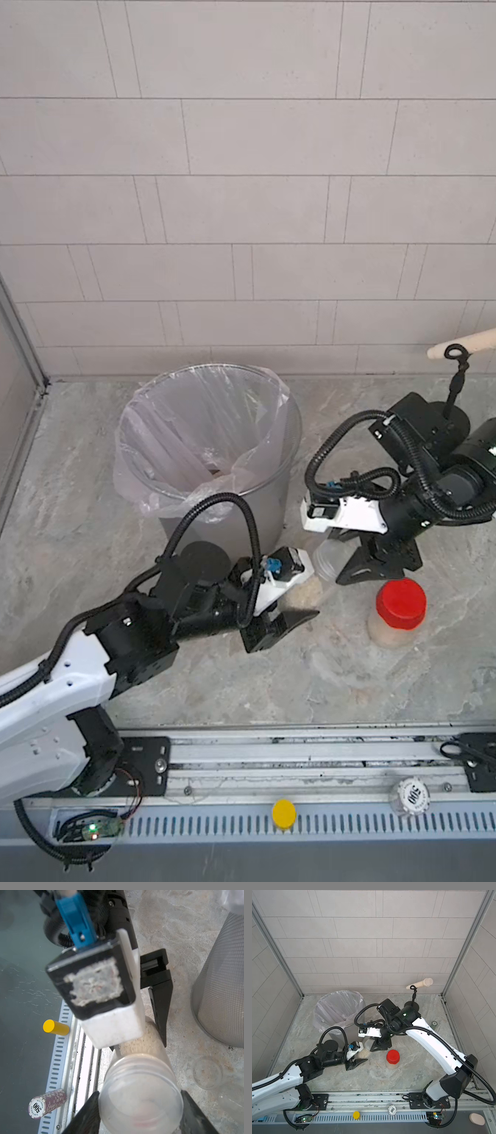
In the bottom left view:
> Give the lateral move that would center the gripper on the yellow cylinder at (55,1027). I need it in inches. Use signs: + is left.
+7.9
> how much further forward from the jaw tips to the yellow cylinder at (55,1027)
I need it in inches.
9.0
